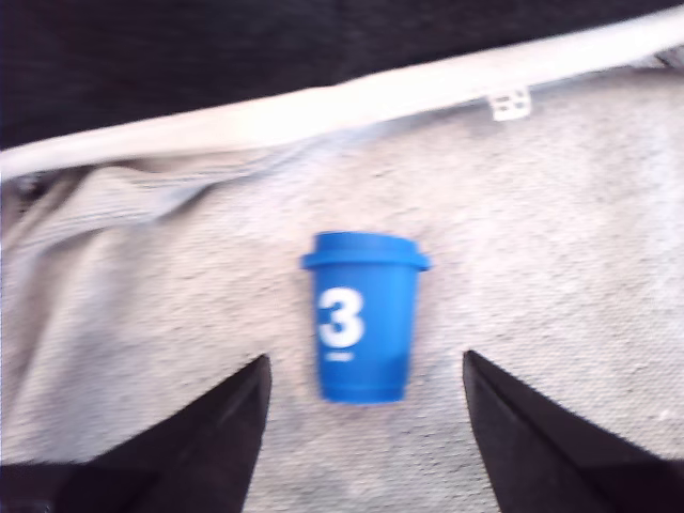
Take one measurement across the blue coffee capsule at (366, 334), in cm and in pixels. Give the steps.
Physical span ≈ 4.6 cm
Edge pixels: (366, 233), (366, 403)
Apparent span = 403 - 233 = 170 px
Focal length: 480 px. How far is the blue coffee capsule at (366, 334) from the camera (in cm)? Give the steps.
Distance from the camera = focal length * physical span / apparent span = 480 * 4.6 / 170 = 13.0 cm
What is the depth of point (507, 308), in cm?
15.1
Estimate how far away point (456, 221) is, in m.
0.161
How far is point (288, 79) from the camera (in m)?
0.137
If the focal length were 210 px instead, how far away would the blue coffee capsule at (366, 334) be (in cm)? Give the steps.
Distance from the camera = focal length * physical span / apparent span = 210 * 4.6 / 170 = 5.7 cm
